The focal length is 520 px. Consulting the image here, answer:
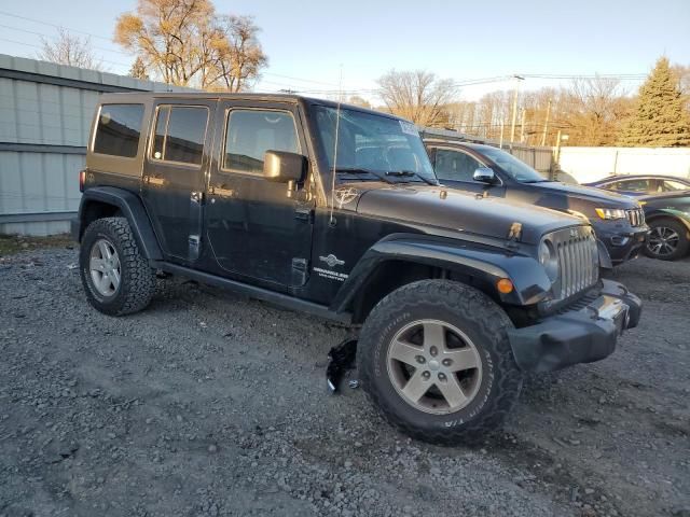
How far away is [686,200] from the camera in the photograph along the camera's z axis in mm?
9320

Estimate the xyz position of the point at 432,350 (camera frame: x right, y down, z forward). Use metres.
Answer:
(0.50, 0.52, 2.97)

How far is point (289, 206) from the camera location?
368 cm

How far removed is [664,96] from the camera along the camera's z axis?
42.6 m

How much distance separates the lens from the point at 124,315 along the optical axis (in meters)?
4.84

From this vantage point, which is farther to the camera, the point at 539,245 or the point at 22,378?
the point at 22,378

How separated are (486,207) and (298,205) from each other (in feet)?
4.15

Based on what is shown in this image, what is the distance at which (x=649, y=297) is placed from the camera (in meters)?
6.54

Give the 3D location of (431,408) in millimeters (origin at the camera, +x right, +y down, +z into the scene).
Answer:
(489, 847, 2949)

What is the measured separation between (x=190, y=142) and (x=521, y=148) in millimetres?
23039

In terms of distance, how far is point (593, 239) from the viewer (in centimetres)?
373

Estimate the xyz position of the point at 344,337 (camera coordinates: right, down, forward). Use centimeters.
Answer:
(0, 70, 463)

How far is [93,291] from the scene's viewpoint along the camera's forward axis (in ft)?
16.3

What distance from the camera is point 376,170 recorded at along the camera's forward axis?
3920 mm

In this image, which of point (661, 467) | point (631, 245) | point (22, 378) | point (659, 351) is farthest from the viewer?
point (631, 245)

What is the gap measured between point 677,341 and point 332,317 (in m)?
3.49

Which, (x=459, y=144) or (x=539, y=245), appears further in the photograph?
(x=459, y=144)

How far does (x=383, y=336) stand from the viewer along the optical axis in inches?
120

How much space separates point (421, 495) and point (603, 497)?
2.93 feet

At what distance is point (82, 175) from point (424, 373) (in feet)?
13.6

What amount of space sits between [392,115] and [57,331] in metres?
3.39

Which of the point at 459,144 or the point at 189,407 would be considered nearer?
the point at 189,407

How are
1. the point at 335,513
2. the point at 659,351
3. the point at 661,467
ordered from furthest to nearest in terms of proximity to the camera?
1. the point at 659,351
2. the point at 661,467
3. the point at 335,513
